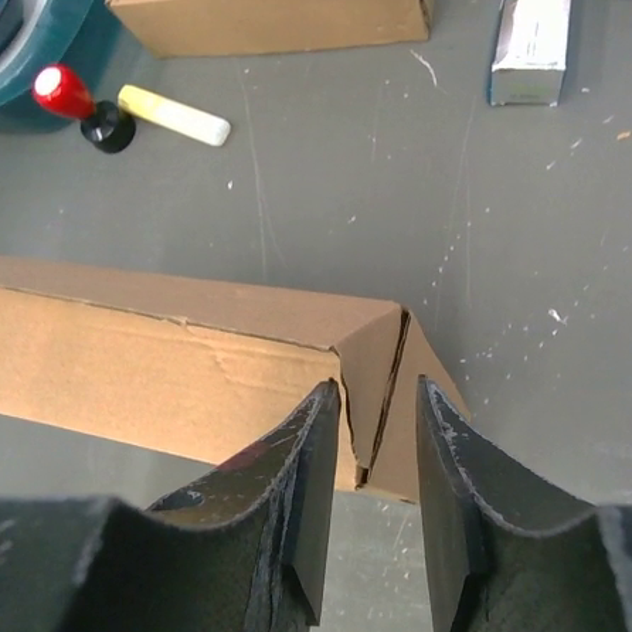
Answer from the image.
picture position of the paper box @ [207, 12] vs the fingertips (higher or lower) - higher
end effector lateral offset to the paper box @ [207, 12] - 0.141 meters to the left
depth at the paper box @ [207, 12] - 0.437 meters
